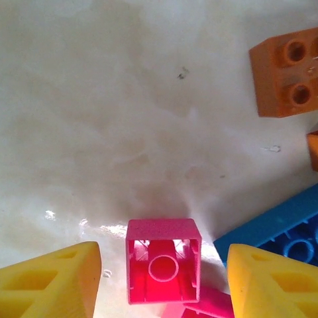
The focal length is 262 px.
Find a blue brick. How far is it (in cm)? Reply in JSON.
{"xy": [305, 229], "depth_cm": 11.9}
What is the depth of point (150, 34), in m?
0.12
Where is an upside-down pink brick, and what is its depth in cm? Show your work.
Position in the image: (163, 259)
Endpoints: (162, 218), (164, 302)
Apparent size = √((164 - 162)² + (302 - 218)²) = 84 px
Actual size ≈ 3.6 cm
Depth = focal length · actual size / apparent size = 262 · 3.6 / 84 = 11.2 cm
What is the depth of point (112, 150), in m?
0.12
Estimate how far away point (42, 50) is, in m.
0.11
